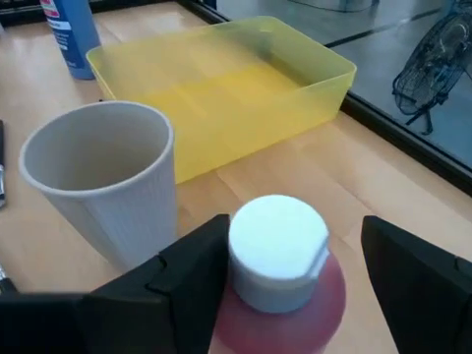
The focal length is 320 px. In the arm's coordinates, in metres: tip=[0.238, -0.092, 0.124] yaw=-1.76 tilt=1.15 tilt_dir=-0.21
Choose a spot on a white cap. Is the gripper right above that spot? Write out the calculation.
White cap: at (242, 245)
Where the gripper would land: (300, 228)
Error right in the picture ≈ -0.019 m
Error up in the picture ≈ -0.020 m
Picture right, in the arm's axes = (cos(yaw), sin(yaw)) = (cos(-1.76), sin(-1.76)) = (-0.188, -0.982)
Picture up, in the arm's axes = (-sin(yaw), cos(yaw)) = (0.982, -0.188)
Move = error right × picture right + error up × picture up = -0.019 × (-0.188, -0.982) + (-0.020) × (0.982, -0.188) = (-0.016, 0.022) m
Target = tip + move = (0.238, -0.092) + (-0.016, 0.022) = (0.222, -0.070) m
Distance to move = √((-0.016)² + 0.022²) = 0.027 m
Lined up (within 0.02 m)? 0.027 ≥ 0.02, so no
